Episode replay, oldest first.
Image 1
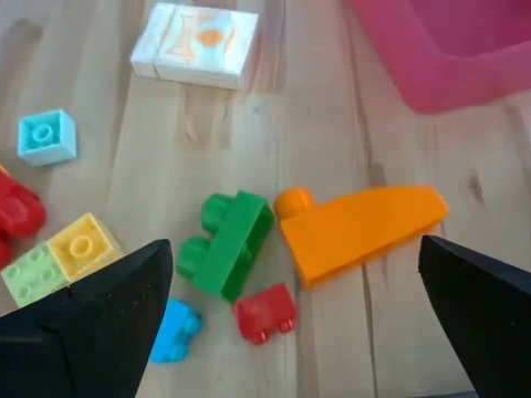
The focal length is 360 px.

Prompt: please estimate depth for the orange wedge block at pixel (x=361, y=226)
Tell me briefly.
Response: It's roughly 8.2 in from the lens.

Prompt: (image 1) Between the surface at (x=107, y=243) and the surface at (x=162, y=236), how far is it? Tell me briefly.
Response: About 1.4 in.

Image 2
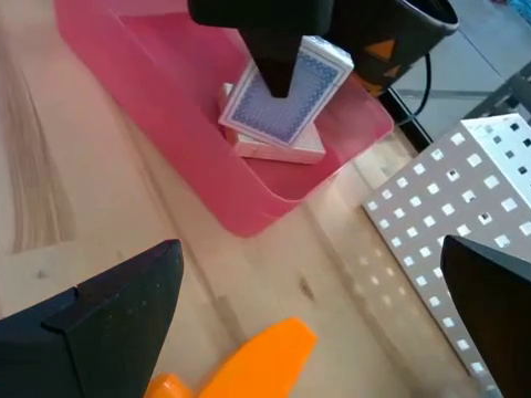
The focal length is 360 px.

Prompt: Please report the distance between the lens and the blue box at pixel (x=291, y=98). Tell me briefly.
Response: About 10.7 in from the camera.

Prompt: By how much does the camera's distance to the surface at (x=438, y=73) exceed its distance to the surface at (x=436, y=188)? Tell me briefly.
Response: Around 99.6 in deeper.

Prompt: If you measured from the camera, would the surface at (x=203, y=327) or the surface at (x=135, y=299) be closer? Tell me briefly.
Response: The closer one is the surface at (x=135, y=299).

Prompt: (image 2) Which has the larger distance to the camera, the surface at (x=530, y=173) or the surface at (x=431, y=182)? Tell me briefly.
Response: The surface at (x=530, y=173).

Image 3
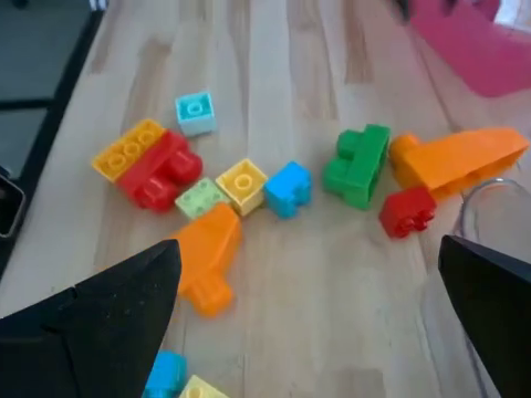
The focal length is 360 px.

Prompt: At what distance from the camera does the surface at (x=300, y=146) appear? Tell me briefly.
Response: About 12.8 in.

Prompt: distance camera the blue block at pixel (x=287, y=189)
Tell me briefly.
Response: Maybe 10.4 in.

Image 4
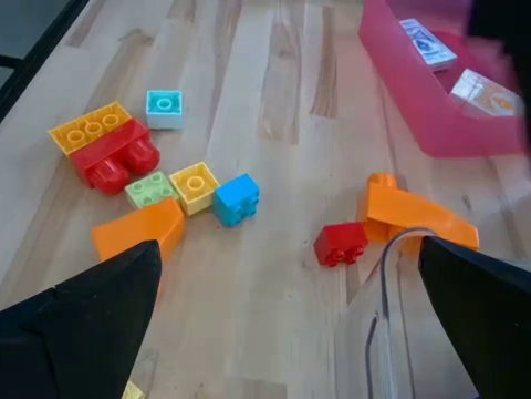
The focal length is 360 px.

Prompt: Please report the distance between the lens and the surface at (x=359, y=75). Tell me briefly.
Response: It's 17.5 in away.

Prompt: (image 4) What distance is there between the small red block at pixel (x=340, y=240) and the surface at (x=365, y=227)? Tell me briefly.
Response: My estimate is 1.4 in.

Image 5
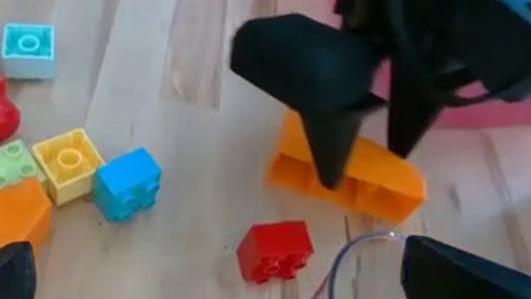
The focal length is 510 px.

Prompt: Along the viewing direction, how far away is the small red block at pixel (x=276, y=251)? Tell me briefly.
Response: Approximately 10.8 in.

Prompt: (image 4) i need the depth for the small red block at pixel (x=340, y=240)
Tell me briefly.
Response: I'd estimate 10.7 in.

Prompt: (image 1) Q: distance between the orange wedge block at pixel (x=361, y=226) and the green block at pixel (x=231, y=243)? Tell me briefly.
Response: It's about 3.0 in.

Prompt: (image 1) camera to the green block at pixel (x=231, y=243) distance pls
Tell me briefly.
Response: Around 8.2 in.

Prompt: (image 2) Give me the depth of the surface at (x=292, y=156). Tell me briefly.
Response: Roughly 12.9 in from the viewpoint.

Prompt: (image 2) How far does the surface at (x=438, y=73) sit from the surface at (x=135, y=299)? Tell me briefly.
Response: The distance is about 128.1 in.

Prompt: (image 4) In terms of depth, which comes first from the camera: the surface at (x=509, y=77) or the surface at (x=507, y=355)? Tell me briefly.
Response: The surface at (x=507, y=355), it seems.

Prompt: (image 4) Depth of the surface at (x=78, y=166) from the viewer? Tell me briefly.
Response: Looks like 11.0 in.

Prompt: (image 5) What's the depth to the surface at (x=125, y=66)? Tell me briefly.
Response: Close to 14.2 in.

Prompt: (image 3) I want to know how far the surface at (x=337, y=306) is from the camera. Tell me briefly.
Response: Maybe 9.7 in.

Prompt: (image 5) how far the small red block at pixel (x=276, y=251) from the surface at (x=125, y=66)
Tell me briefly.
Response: 7.0 in

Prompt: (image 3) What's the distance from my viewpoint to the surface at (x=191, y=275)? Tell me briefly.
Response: Roughly 9.3 in from the viewpoint.

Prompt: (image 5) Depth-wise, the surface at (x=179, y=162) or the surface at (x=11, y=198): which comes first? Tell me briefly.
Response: It looks like the surface at (x=11, y=198) is nearer.

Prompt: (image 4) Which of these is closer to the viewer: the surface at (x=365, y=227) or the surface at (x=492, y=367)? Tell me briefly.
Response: The surface at (x=492, y=367) is in front.

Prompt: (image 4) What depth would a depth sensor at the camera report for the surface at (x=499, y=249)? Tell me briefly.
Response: The surface at (x=499, y=249) sits about 12.9 in away.

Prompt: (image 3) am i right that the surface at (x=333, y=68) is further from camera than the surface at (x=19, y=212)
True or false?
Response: True.

